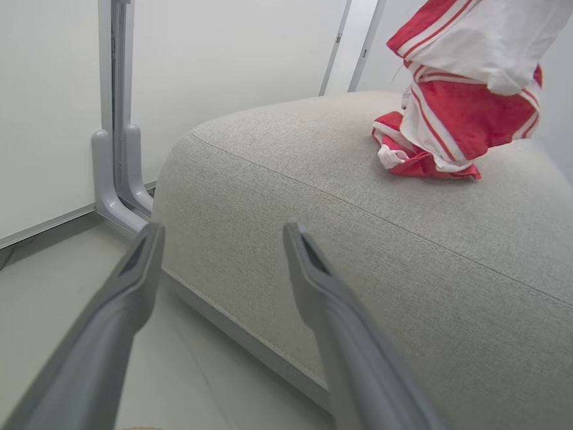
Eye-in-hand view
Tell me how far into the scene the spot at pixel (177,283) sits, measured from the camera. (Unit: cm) 48
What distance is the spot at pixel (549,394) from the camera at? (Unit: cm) 28
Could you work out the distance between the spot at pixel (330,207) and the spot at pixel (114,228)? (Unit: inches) 22
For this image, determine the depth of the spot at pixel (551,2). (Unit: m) 0.29
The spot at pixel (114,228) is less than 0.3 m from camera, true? no
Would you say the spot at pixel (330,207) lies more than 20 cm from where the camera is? yes
